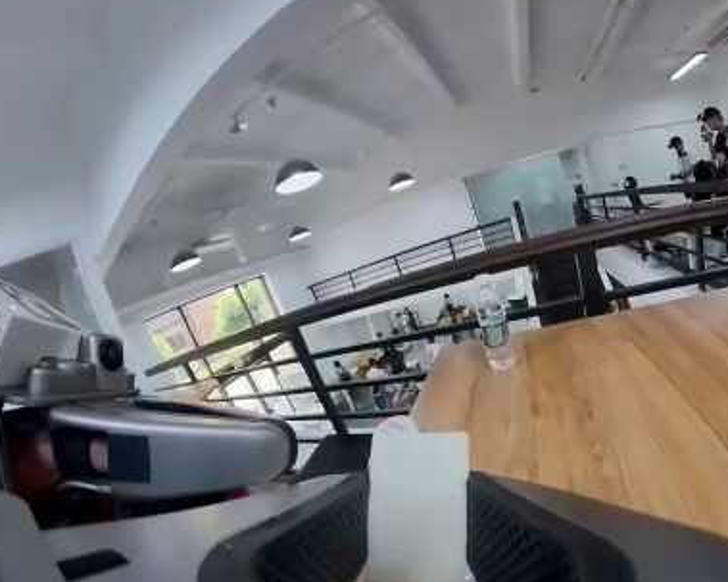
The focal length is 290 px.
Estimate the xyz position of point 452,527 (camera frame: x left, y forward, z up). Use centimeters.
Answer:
(-2.6, 7.2, -7.6)

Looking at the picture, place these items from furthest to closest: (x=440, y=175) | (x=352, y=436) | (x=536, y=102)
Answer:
(x=440, y=175) → (x=536, y=102) → (x=352, y=436)

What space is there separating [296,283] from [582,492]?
7.504m

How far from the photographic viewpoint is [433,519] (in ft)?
0.244

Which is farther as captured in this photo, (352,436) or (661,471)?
(352,436)

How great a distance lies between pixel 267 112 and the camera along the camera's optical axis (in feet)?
11.450

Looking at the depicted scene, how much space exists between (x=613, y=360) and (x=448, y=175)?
19.898 feet

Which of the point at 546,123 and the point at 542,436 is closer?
the point at 542,436

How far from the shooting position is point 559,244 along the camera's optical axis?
2.483 feet

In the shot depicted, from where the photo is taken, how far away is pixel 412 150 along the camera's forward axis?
557.3 cm

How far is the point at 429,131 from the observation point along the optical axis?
5.223 meters

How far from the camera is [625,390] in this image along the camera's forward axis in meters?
0.355

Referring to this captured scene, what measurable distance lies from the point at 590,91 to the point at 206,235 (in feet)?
24.532

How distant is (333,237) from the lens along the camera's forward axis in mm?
7085

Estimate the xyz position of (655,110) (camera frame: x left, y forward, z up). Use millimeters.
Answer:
(-5013, 3339, 3638)

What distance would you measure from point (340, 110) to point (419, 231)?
2.897 meters

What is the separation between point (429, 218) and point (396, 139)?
1.693 m

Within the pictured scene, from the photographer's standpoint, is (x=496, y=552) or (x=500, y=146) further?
(x=500, y=146)

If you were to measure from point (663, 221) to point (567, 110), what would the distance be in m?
5.531

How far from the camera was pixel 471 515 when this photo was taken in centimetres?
7.2

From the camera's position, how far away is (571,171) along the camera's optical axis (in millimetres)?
4686

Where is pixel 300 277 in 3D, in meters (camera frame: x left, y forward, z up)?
(1.608, 7.497, 0.353)

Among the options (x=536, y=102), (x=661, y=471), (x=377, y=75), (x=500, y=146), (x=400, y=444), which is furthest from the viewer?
(x=500, y=146)
